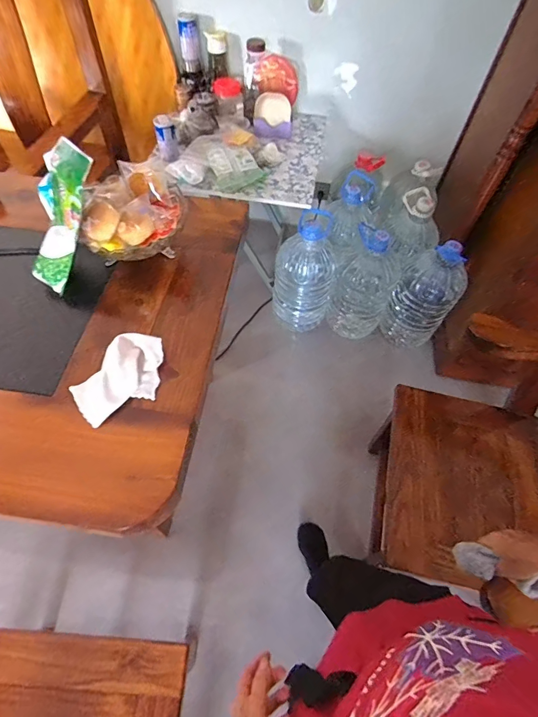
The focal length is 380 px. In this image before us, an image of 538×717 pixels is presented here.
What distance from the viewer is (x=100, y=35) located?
136.5 centimetres

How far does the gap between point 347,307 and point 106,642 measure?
1.185 m

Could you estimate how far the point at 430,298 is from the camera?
1365 mm

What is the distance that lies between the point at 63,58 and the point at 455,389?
199.3cm

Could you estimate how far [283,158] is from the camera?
1.300m

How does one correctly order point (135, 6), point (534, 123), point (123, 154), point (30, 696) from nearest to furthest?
point (30, 696) → point (534, 123) → point (135, 6) → point (123, 154)

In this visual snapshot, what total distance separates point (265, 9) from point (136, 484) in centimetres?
158.1

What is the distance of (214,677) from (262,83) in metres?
1.891

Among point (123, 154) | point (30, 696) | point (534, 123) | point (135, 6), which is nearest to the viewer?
point (30, 696)

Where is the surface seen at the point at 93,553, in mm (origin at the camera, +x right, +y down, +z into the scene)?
(-527, 586, 1152)

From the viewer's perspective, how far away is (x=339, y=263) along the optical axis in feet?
4.341

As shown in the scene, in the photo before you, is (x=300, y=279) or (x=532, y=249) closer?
(x=532, y=249)

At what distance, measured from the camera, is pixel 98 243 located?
0.728m

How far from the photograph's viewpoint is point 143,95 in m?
1.500

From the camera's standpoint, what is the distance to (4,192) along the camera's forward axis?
3.107 feet

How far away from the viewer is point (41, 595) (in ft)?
3.585

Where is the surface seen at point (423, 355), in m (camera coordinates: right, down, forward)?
(0.624, -0.011, 1.554)

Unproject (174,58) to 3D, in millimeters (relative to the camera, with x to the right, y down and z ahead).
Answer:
(-344, -1088, 1396)

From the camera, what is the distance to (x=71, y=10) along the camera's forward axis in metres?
1.182

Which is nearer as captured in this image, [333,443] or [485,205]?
[485,205]

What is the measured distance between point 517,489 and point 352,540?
510 millimetres

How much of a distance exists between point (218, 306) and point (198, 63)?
1.113 meters

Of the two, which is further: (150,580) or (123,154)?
(123,154)
